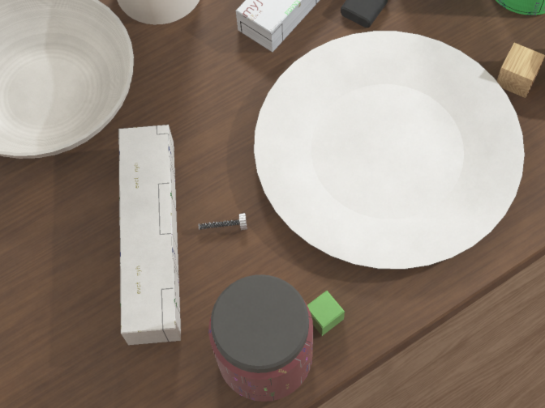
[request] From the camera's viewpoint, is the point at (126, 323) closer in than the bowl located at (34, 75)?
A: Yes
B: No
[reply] A
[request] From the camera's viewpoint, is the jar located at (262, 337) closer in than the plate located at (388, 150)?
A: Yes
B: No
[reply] A
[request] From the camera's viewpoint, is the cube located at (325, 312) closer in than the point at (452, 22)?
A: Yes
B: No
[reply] A
